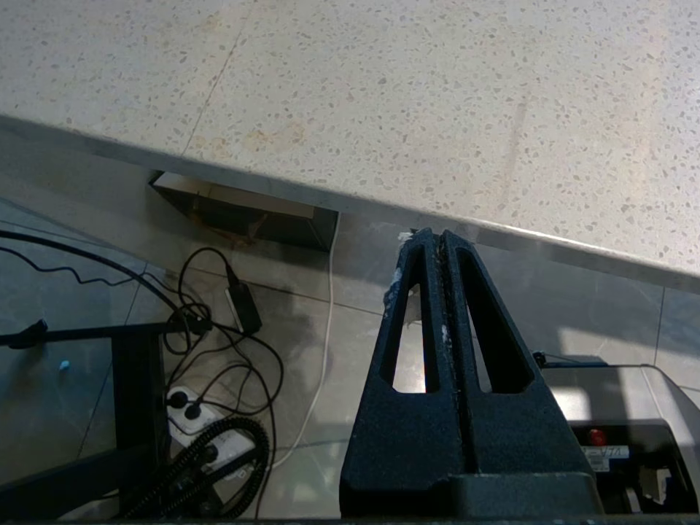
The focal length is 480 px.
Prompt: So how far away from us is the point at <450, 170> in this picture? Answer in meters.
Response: It's roughly 0.262 m from the lens.

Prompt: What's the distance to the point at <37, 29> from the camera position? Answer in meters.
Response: About 0.302 m.

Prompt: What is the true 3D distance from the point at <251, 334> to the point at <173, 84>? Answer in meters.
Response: I'd say 0.846 m.

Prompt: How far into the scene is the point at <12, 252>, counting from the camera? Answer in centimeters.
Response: About 124.7 cm.

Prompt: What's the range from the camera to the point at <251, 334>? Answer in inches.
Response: Close to 42.5 in.

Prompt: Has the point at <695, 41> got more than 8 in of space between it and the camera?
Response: yep

